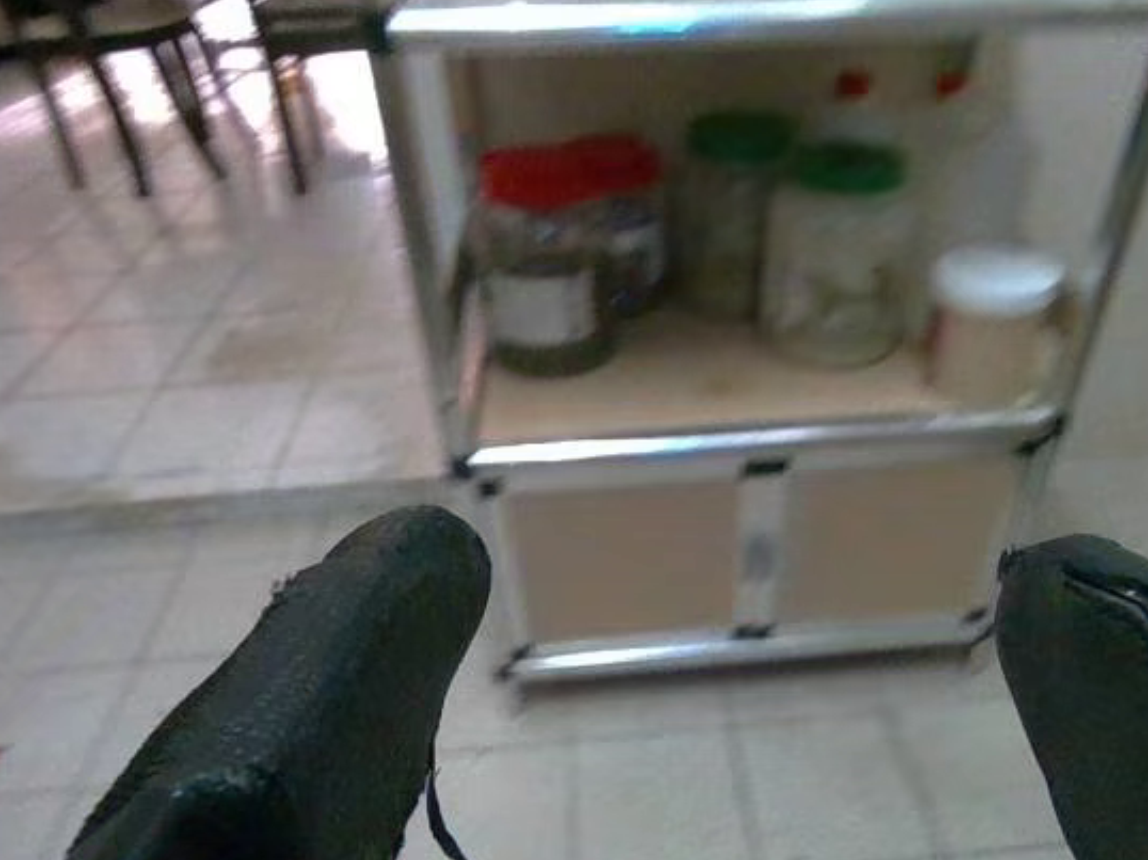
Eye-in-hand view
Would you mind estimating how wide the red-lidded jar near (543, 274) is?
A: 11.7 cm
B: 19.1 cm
A: 11.7 cm
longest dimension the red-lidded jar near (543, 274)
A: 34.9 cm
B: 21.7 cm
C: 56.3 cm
B: 21.7 cm
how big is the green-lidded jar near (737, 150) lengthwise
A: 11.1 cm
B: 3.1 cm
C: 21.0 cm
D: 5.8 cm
C: 21.0 cm
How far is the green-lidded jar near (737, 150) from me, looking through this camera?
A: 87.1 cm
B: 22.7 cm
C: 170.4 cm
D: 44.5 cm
A: 87.1 cm
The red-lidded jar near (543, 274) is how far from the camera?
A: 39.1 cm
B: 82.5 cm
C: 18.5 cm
B: 82.5 cm
